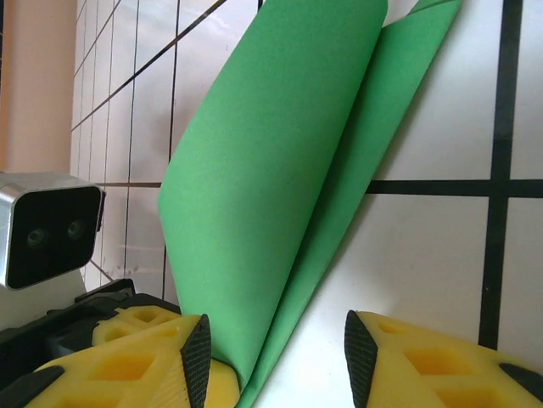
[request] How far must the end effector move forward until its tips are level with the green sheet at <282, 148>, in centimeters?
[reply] 2.1 cm
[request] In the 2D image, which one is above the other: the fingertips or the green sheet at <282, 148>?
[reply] the green sheet at <282, 148>
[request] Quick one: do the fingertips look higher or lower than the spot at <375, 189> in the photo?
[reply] lower
